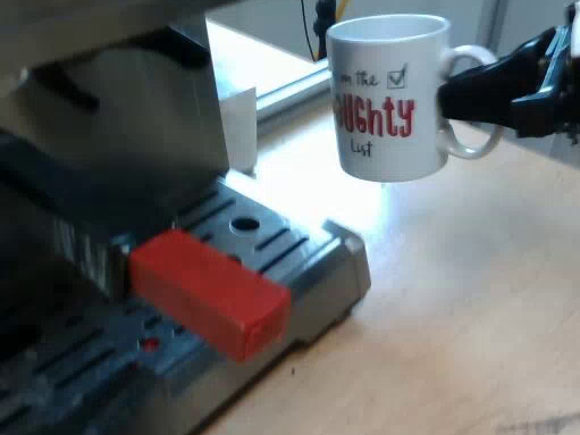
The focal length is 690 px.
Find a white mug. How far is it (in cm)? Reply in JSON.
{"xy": [392, 61], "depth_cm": 42.0}
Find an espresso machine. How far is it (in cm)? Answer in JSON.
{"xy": [154, 285], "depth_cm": 19.8}
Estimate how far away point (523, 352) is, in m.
0.457
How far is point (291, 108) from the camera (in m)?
0.681
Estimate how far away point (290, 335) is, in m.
0.408
